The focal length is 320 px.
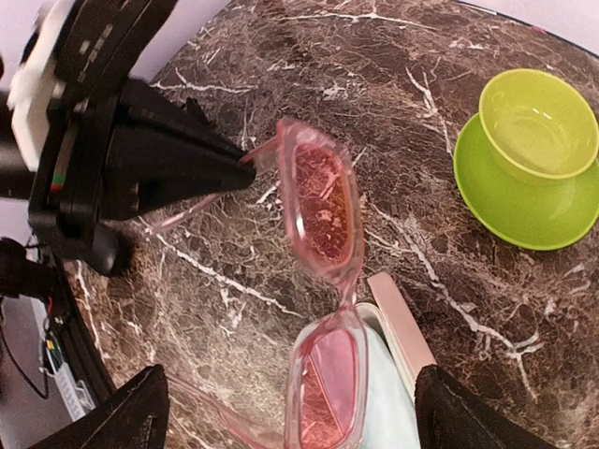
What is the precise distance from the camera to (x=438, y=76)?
12.34 inches

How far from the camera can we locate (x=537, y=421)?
0.556ft

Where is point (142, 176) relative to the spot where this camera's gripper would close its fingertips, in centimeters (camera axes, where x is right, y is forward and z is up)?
(-6.3, 3.2, 7.3)

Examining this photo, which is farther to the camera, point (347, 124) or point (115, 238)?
point (115, 238)

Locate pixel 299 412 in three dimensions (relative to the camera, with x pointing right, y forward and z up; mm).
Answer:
(8, 247, -162)

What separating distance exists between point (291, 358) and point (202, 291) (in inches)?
4.86

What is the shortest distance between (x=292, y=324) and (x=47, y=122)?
24.6 centimetres

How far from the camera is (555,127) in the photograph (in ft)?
0.724

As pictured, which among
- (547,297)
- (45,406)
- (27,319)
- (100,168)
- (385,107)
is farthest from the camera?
(27,319)

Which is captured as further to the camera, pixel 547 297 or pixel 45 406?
pixel 45 406

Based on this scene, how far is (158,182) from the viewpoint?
0.161 m

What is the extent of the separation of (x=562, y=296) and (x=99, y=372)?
528 millimetres

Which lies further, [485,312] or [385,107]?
[385,107]

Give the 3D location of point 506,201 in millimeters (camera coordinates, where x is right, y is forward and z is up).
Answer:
(189, 237, 21)

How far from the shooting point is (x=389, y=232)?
0.912 feet

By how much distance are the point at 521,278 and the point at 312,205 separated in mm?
213

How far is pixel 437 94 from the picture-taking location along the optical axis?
1.006 ft

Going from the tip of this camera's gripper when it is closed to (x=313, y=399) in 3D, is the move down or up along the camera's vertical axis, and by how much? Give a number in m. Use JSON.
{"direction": "down", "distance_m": 0.099}

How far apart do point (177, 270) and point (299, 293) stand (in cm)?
15.4

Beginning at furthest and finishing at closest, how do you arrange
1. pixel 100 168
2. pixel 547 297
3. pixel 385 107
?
pixel 385 107, pixel 547 297, pixel 100 168

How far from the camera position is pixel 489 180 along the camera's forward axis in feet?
0.818

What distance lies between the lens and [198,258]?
13.75 inches

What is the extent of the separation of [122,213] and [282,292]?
0.180 metres

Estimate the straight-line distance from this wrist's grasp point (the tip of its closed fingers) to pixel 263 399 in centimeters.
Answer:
20.5

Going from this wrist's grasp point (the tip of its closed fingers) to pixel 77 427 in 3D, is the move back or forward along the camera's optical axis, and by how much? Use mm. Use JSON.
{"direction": "back", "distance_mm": 39}

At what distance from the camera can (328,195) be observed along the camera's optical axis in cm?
13.1

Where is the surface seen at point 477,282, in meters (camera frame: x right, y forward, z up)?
(0.155, 0.232, -0.048)
